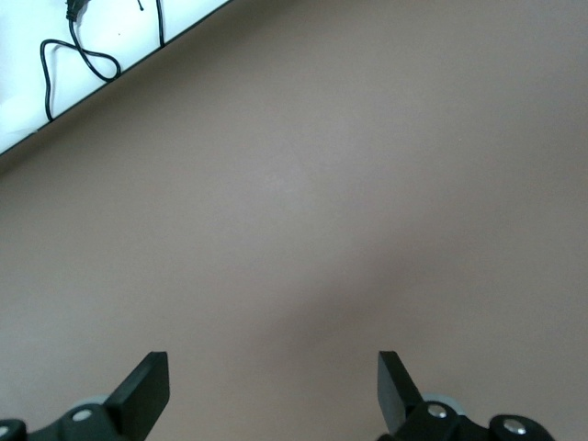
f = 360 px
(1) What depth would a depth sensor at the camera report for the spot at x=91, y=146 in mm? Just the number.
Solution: 579
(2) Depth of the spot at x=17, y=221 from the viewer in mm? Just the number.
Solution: 592
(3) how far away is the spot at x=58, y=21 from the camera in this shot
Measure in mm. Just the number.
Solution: 578
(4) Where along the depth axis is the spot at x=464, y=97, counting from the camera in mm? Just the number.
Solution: 532
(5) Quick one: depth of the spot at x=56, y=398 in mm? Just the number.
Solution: 592
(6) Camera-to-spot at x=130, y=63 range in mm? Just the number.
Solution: 570
